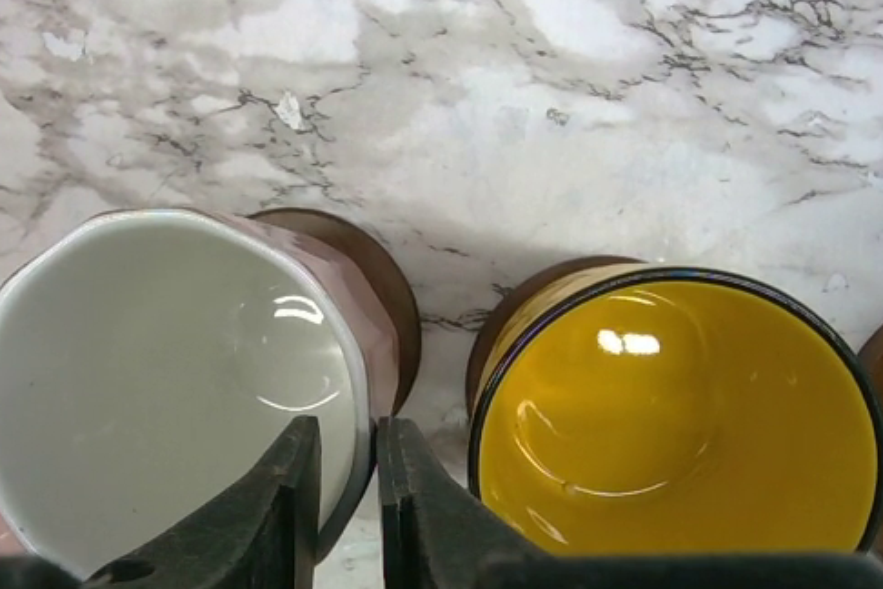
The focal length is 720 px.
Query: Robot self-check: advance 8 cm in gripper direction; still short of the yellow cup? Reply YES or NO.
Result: NO.
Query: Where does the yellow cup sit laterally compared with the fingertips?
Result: Right 10.0 cm.
